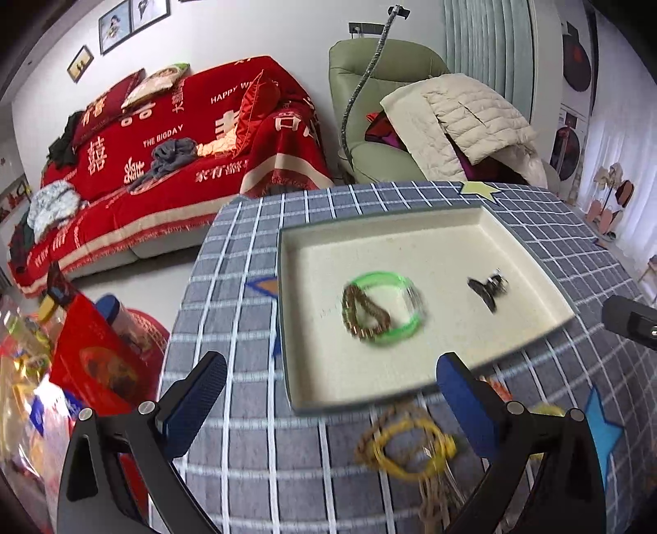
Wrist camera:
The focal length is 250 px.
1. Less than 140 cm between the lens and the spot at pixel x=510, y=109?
yep
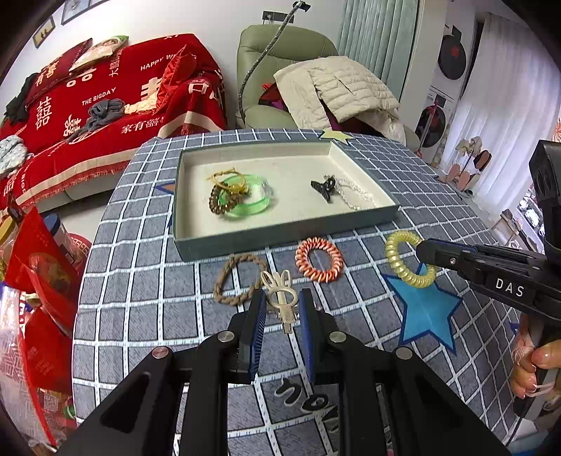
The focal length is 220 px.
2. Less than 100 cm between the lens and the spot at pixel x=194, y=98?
yep
